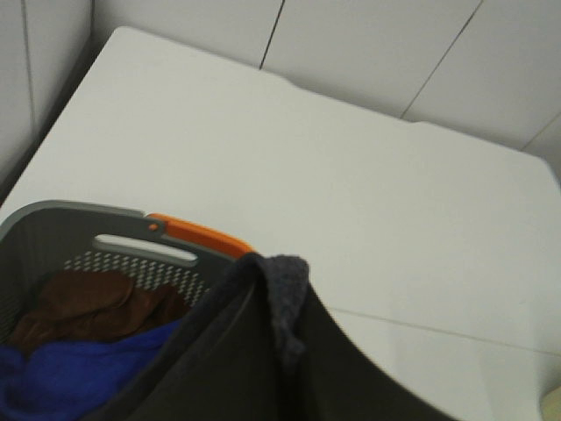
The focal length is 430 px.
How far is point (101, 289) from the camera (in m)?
0.501
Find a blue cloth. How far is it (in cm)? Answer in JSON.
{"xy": [68, 377], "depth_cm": 44.1}
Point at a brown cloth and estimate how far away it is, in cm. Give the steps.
Position in the image: (84, 306)
Opposite edges: (89, 272), (100, 340)
Size in the image = sqrt((100 - 89)^2 + (340 - 272)^2) = 69 px
Physical size: about 7.8 cm
Depth = focal length * physical size / size in the image = 430 * 7.8 / 69 = 48.6 cm
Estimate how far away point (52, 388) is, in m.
0.434
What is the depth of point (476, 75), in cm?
109.8
